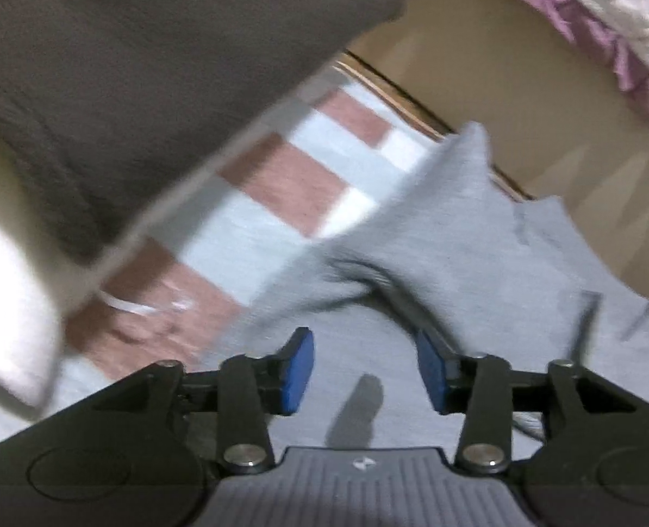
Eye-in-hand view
- I'd like the distance from the camera to the surface at column 434, row 347. Answer in millimetres. A rough figure will do. Don't use digits.
- one hundred twenty-two millimetres
- Along the viewing direction, how far away is the surface at column 150, row 71? Answer in millimetres. A rough figure will do. Don't use digits.
- one hundred fifteen millimetres
- How far is the surface at column 210, row 102 from me, looking through this camera? Answer in millimetres. A rough figure will do. Don't use digits.
- one hundred thirty-one millimetres
- camera-to-surface at column 378, row 52 minus camera-to-surface at column 593, row 516? Answer in millimetres. A rough figure will do. Don't use digits.
- three hundred ninety-eight millimetres
- Estimate the camera's range to the surface at column 603, row 58. Answer in millimetres. A rough figure will do. Don't use digits.
- three hundred ten millimetres
- the depth at the surface at column 217, row 205? Answer in millimetres. A rough figure will do. Don't use digits.
- two hundred twenty-five millimetres
